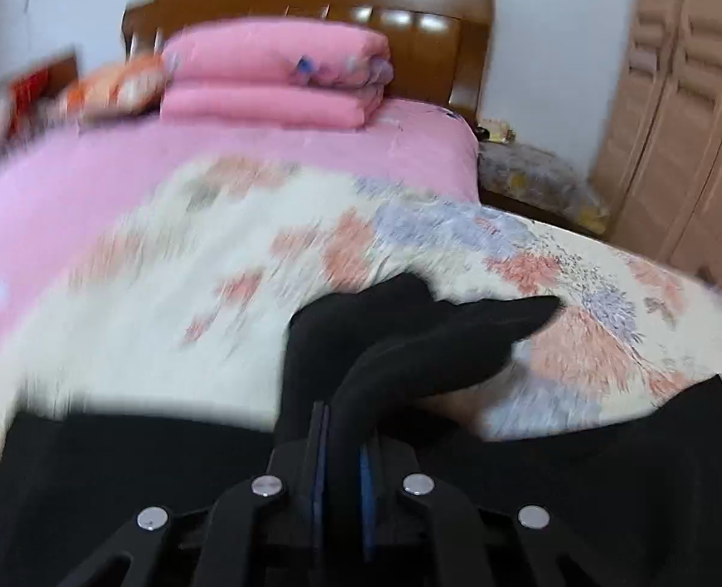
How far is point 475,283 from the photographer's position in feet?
1.039

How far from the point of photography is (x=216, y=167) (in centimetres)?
44.5

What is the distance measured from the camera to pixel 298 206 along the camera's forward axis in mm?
387

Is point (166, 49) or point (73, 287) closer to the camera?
point (73, 287)

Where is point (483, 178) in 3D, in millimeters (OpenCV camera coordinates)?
(438, -414, 1242)

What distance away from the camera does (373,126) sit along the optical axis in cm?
98.1

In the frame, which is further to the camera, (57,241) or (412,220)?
(57,241)

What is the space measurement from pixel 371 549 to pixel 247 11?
71.30 inches

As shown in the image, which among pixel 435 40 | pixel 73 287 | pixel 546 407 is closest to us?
pixel 546 407

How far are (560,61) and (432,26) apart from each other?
22.57 inches

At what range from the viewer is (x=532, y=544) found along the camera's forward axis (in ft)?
0.177

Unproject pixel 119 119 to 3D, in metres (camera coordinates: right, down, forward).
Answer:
(-0.865, -0.660, 1.038)

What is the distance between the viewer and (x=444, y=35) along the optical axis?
3.817ft

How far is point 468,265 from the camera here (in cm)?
33.7

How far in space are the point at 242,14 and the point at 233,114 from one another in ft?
2.599

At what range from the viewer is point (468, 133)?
45.38 inches

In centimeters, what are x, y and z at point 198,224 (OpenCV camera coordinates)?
(-16.5, -7.3, 35.3)

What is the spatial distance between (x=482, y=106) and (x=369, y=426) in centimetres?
169.2

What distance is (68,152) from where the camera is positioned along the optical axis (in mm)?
848

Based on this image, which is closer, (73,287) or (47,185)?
(73,287)

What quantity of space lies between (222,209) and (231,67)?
2.575 ft

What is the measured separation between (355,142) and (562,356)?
0.761 m

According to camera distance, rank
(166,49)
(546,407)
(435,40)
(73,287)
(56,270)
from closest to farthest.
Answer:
(546,407)
(73,287)
(56,270)
(166,49)
(435,40)
